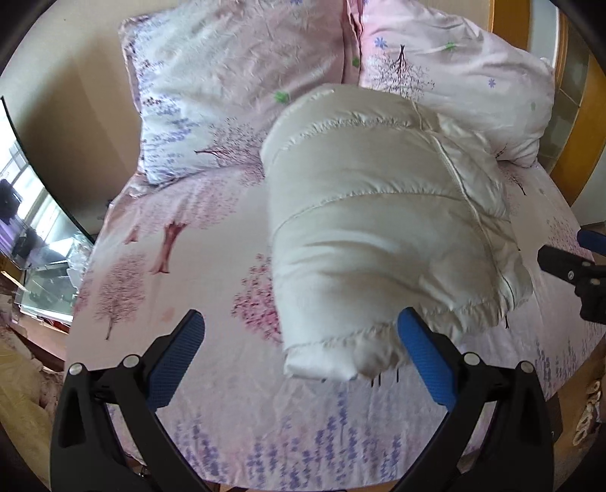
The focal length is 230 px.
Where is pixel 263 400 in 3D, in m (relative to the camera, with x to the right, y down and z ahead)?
(-0.037, 0.154, 0.195)

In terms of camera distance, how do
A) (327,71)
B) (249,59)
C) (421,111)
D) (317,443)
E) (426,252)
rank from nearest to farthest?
(426,252)
(317,443)
(421,111)
(249,59)
(327,71)

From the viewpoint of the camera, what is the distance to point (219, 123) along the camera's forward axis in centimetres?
33.3

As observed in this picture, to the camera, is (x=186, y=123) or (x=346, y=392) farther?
(x=186, y=123)

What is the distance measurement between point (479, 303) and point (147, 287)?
37.6 cm

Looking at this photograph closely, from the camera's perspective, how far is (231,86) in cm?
30.2

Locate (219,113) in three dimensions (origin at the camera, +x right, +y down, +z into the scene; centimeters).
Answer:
(-13.3, -22.0, 32.3)

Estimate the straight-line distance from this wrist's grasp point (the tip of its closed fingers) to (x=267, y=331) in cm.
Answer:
12.7

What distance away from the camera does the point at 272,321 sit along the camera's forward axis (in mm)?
244

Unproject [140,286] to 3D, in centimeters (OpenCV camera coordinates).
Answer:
(-23.4, 5.8, 28.0)

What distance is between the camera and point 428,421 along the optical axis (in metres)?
0.160

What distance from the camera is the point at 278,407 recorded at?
0.190 m

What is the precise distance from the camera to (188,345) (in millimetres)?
87

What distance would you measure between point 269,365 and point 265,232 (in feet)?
0.565

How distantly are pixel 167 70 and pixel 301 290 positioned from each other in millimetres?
436

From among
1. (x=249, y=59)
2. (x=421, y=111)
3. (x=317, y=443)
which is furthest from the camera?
(x=249, y=59)

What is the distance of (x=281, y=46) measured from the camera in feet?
0.895

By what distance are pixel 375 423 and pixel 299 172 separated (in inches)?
9.71

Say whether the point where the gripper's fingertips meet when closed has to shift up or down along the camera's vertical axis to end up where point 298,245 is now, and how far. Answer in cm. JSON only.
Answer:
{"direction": "up", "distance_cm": 3.6}

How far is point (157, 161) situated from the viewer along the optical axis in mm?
366

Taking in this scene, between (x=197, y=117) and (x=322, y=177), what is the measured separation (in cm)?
29.7

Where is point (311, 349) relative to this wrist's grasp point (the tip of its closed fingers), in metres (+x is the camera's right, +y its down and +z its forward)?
(0.007, 0.028, 0.002)

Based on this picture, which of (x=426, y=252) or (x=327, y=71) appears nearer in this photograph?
(x=426, y=252)

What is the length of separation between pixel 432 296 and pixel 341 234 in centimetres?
7.1

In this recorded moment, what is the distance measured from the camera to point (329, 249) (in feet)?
0.482

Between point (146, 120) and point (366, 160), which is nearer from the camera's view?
point (366, 160)

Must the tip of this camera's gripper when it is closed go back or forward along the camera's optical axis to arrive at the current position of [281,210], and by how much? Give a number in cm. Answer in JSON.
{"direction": "forward", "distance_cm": 5.6}
